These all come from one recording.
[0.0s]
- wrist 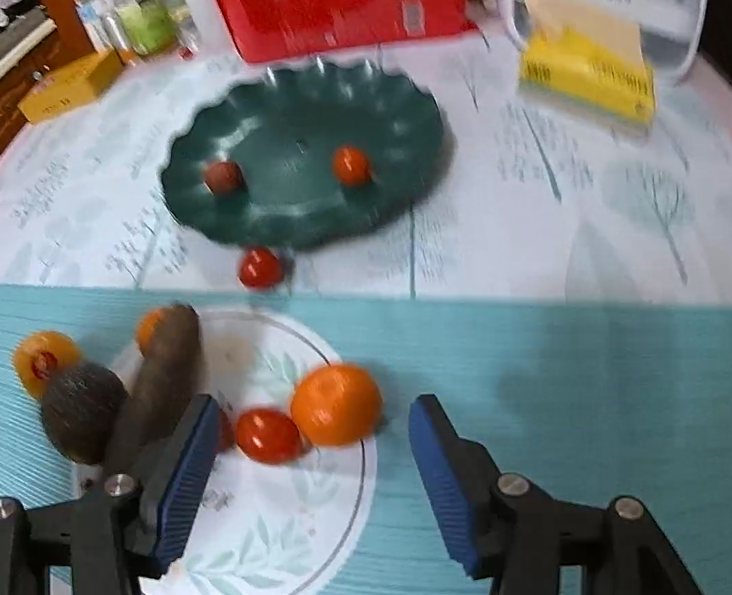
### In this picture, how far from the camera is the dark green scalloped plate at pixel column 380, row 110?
Around 35.1 cm.

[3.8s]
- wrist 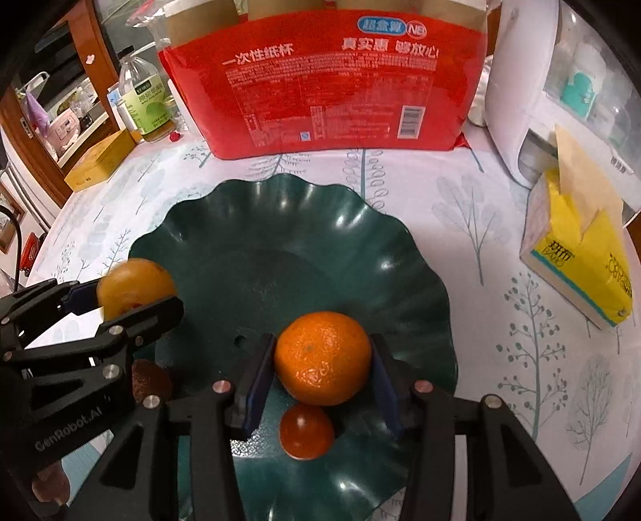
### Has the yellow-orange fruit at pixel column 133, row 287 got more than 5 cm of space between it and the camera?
Yes.

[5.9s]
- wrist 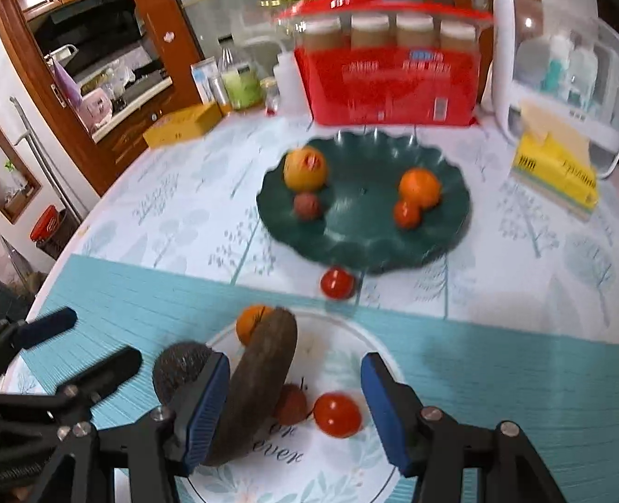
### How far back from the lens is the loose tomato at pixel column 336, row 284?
Around 23.5 cm.

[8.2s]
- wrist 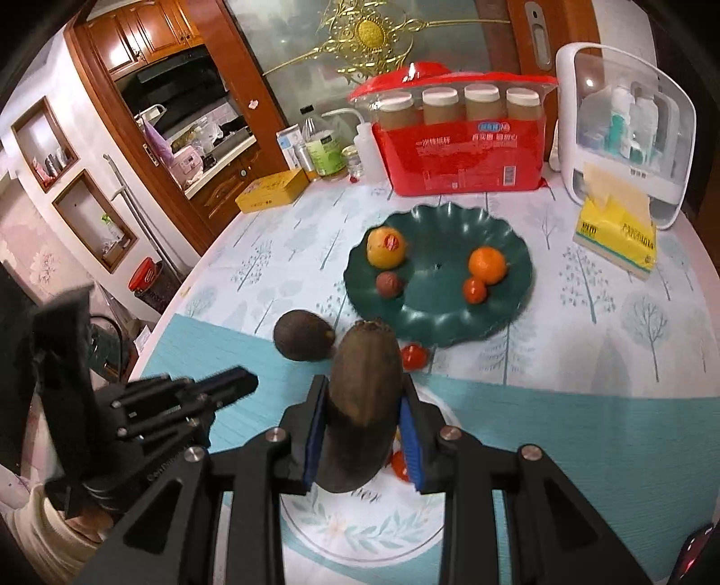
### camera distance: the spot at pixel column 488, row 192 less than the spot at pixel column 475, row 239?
No.

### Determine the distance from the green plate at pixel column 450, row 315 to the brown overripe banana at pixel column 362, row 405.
Around 22.5 cm.

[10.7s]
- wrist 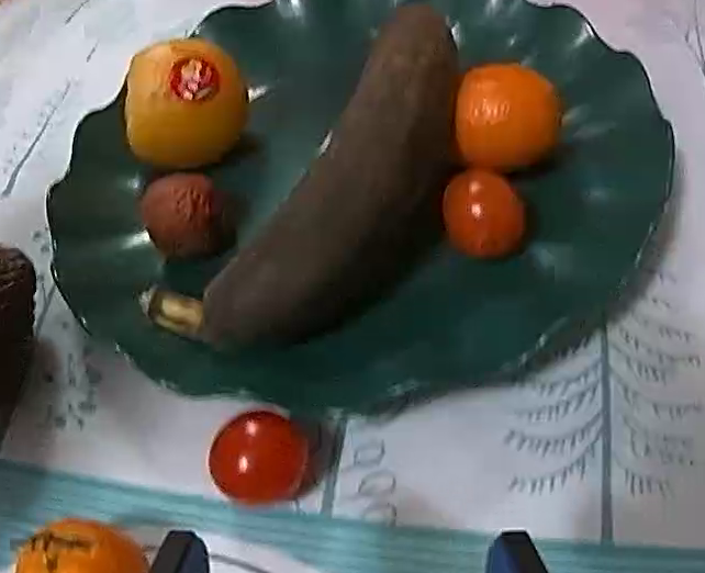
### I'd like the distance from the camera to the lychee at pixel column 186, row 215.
Around 22.9 cm.

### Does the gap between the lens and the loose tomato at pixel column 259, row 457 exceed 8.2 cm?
Yes.

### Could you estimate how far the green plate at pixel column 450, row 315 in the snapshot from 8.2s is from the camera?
Around 30.1 cm.

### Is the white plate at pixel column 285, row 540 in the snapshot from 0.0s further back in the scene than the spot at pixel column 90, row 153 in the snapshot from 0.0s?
No.

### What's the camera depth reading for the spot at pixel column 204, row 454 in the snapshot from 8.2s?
Around 6.4 cm.

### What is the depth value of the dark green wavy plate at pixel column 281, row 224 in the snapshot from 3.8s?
Around 17.0 cm.

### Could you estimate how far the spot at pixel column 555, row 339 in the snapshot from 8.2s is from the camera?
Around 24.7 cm.

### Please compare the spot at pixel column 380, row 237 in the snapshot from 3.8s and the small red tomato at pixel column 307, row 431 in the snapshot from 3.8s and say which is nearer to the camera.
The small red tomato at pixel column 307, row 431 in the snapshot from 3.8s.

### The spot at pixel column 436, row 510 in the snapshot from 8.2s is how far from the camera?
Around 19.2 cm.

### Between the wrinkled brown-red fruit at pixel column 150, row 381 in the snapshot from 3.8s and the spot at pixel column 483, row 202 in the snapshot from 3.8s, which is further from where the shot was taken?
The spot at pixel column 483, row 202 in the snapshot from 3.8s.

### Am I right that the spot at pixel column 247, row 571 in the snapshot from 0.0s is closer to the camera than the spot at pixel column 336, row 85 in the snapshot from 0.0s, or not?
Yes.

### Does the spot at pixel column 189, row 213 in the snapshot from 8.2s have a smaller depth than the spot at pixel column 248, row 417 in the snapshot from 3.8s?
No.

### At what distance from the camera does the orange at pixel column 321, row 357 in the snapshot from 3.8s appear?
Around 9.6 cm.

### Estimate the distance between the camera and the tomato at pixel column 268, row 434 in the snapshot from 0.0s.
Around 20.1 cm.

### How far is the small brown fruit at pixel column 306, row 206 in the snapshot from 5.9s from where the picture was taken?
Around 29.3 cm.

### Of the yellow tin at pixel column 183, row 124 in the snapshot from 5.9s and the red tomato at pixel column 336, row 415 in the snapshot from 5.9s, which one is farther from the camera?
The yellow tin.

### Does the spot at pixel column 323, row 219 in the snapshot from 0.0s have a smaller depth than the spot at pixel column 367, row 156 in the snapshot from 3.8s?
No.

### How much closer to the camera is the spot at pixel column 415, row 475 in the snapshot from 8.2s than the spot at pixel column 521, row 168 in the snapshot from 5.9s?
21.9 cm.

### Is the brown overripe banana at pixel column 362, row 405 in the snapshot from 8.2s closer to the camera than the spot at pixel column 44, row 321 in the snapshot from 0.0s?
Yes.

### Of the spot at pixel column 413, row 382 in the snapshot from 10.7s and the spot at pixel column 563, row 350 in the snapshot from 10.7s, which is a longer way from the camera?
The spot at pixel column 563, row 350 in the snapshot from 10.7s.

